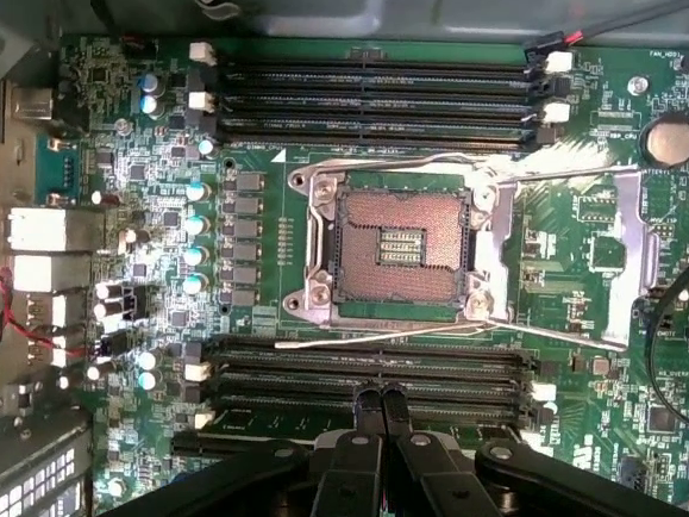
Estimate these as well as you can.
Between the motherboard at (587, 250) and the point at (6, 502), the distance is 9.8 inches.
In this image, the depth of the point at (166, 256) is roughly 8.5 inches.
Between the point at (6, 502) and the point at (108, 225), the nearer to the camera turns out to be the point at (6, 502).
